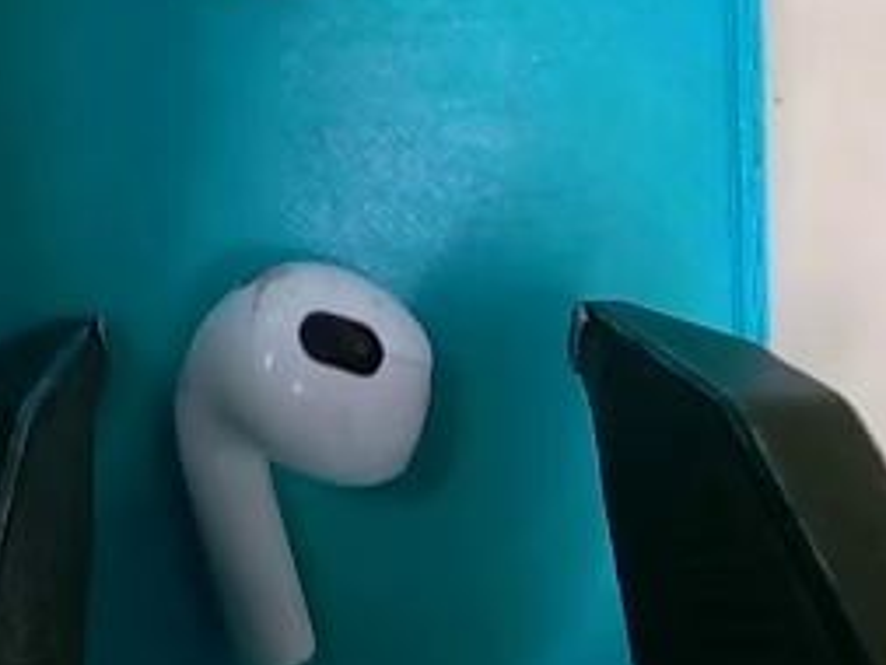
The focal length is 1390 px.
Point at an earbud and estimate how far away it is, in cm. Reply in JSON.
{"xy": [306, 372], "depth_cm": 9.9}
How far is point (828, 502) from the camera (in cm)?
6.8
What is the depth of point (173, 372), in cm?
10.1
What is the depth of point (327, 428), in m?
0.100
